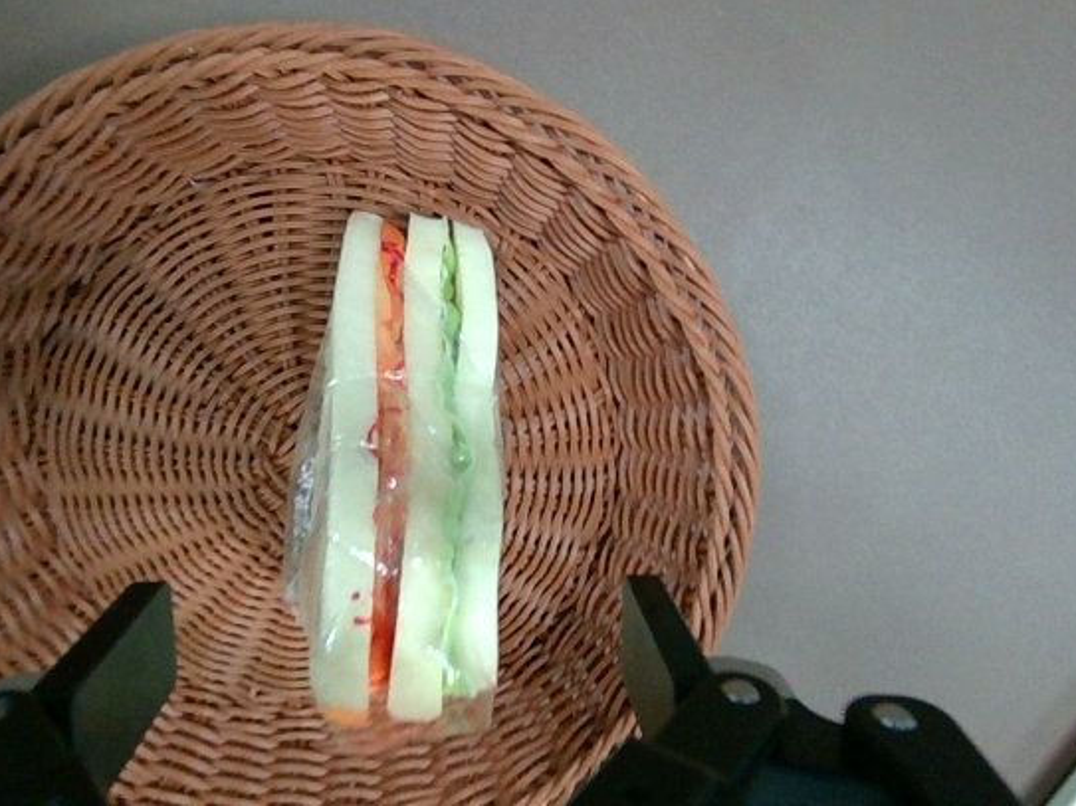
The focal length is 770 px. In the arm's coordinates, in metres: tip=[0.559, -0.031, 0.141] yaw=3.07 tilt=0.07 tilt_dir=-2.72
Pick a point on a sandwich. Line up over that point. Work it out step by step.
Sandwich: at (403, 486)
Where the gripper would land: (449, 529)
Gap right in the image: about -0.012 m
Gap up in the image: about 0.009 m
Image right, in the arm's axes = (cos(yaw), sin(yaw)) = (cos(3.07), sin(3.07)) = (-0.997, 0.072)
Image up, in the arm's axes = (-sin(yaw), cos(yaw)) = (-0.072, -0.997)
Move = gap right * image right + gap up * image up = -0.012 * (-0.997, 0.072) + 0.009 * (-0.072, -0.997) = (0.011, -0.010) m
New position = tip + move = (0.559, -0.031) + (0.011, -0.010) = (0.570, -0.041) m
Distance to move = sqrt(0.011^2 + (-0.010)^2) = 0.015 m
Lined up before the move (within 0.02 m)? 0.015 < 0.02, so yes
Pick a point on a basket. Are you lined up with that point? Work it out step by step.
Basket: at (86, 353)
Where the gripper would land: (449, 529)
Gap right in the image: about -0.132 m
Gap up in the image: about 0.033 m
Image right, in the arm's axes = (cos(yaw), sin(yaw)) = (cos(3.07), sin(3.07)) = (-0.997, 0.072)
Image up, in the arm's axes = (-sin(yaw), cos(yaw)) = (-0.072, -0.997)
Move = gap right * image right + gap up * image up = -0.132 * (-0.997, 0.072) + 0.033 * (-0.072, -0.997) = (0.129, -0.042) m
New position = tip + move = (0.559, -0.031) + (0.129, -0.042) = (0.688, -0.073) m
Distance to move = sqrt(0.129^2 + (-0.042)^2) = 0.136 m
Lined up (within 0.02 m)? 0.136 >= 0.02, so no
